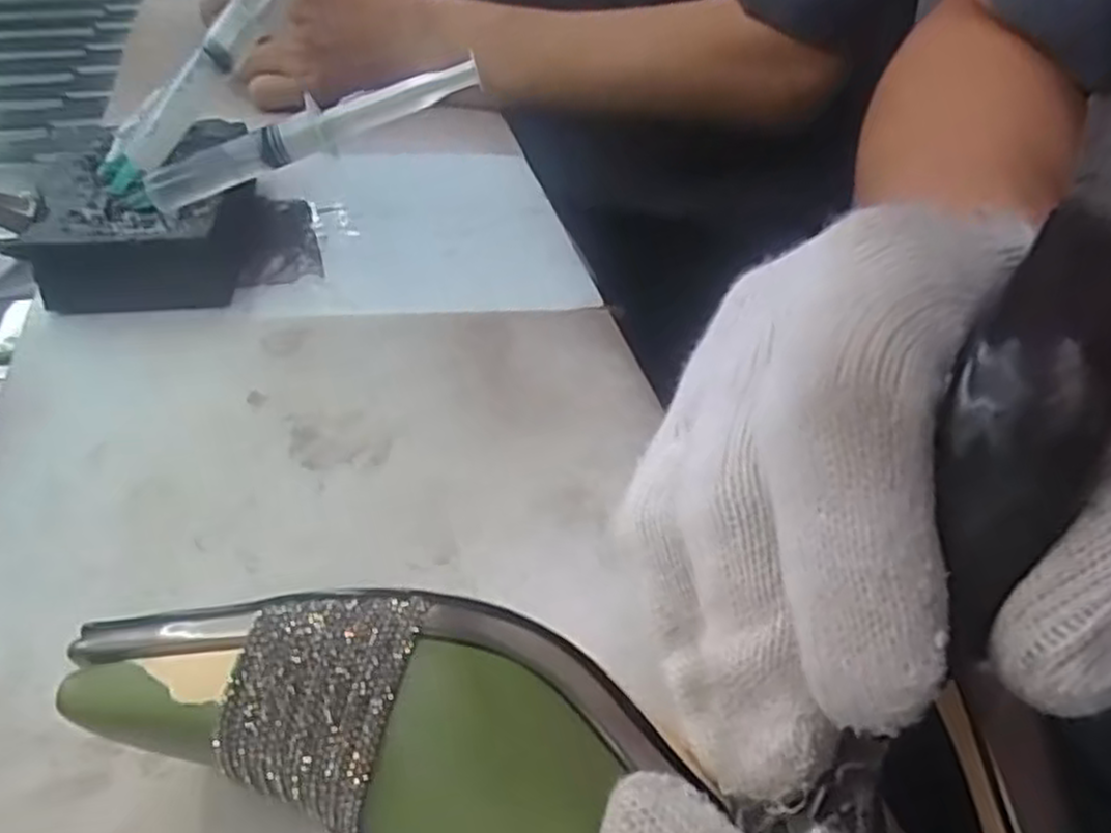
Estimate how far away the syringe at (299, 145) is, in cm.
34.7
